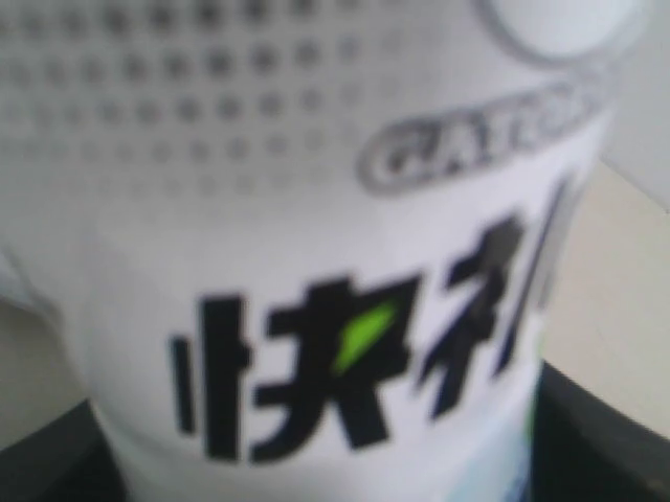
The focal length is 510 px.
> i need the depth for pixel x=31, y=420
13.2 cm
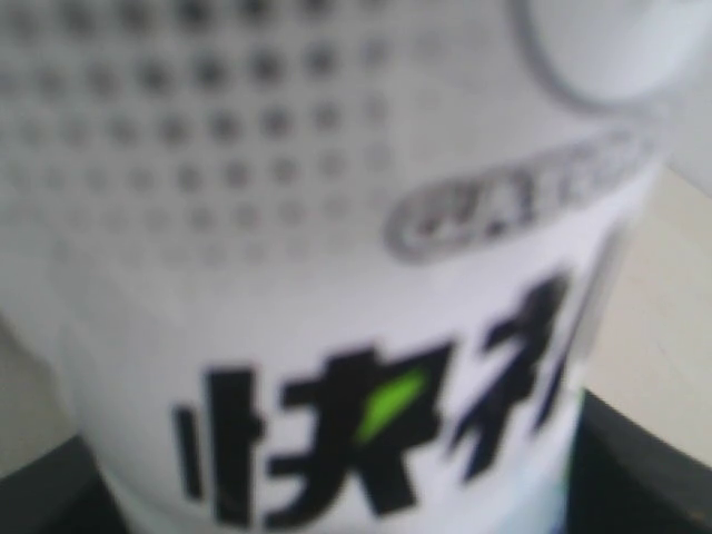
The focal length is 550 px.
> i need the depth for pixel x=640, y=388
19.2 cm
